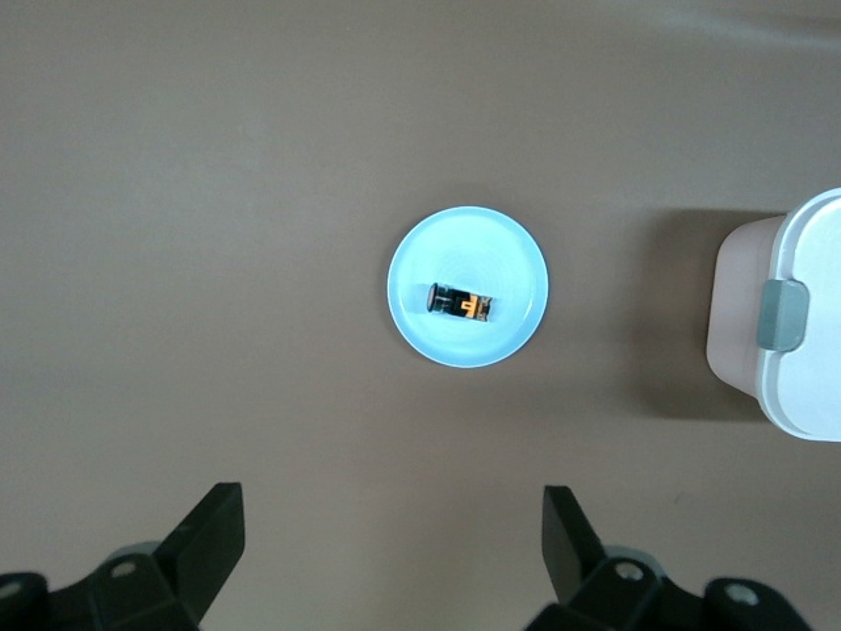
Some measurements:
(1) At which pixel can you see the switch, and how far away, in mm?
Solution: I can't answer that: there isn't a switch in the photo.
